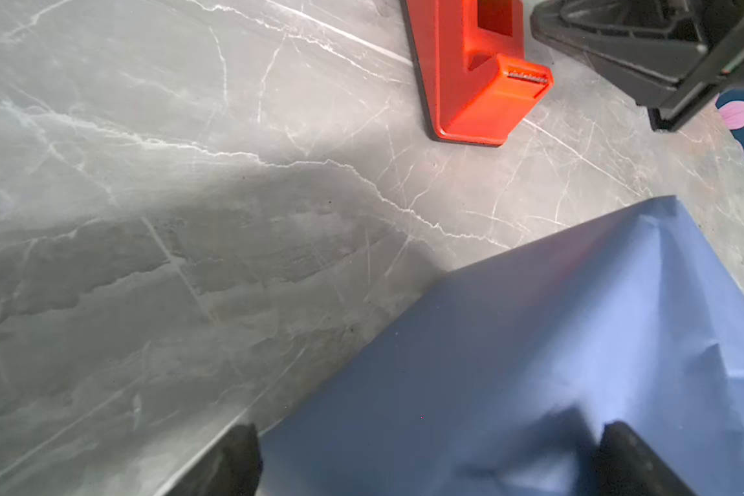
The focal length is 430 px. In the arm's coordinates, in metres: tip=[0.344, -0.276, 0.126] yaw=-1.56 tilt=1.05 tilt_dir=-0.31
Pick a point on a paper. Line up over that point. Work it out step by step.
Paper: pixel (506, 380)
Going straight down, the gripper lands at: (427, 451)
Error right in the picture ≈ 0.013 m
Error up in the picture ≈ 0.013 m
Picture right, in the arm's axes = (cos(yaw), sin(yaw)) = (cos(-1.56), sin(-1.56)) = (0.011, -1.000)
Picture up, in the arm's axes = (-sin(yaw), cos(yaw)) = (1.000, 0.011)
Move = error right · picture right + error up · picture up = 0.013 · (0.011, -1.000) + 0.013 · (1.000, 0.011) = (0.013, -0.013) m
Target = tip + move = (0.344, -0.276) + (0.013, -0.013) = (0.357, -0.289) m
Distance to move = √(0.013² + (-0.013)²) = 0.018 m
Lined up to begin with (within 0.02 m)? 0.018 < 0.02, so yes
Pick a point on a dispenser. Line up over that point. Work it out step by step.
Dispenser: pixel (460, 31)
Going straight down, the gripper lands at: (427, 451)
Error right in the picture ≈ 0.056 m
Error up in the picture ≈ 0.211 m
Picture right, in the arm's axes = (cos(yaw), sin(yaw)) = (cos(-1.56), sin(-1.56)) = (0.011, -1.000)
Picture up, in the arm's axes = (-sin(yaw), cos(yaw)) = (1.000, 0.011)
Move = error right · picture right + error up · picture up = 0.056 · (0.011, -1.000) + 0.211 · (1.000, 0.011) = (0.212, -0.054) m
Target = tip + move = (0.344, -0.276) + (0.212, -0.054) = (0.556, -0.330) m
Distance to move = √(0.212² + (-0.054)²) = 0.219 m
Lined up to begin with (within 0.02 m)? 0.219 ≥ 0.02, so no
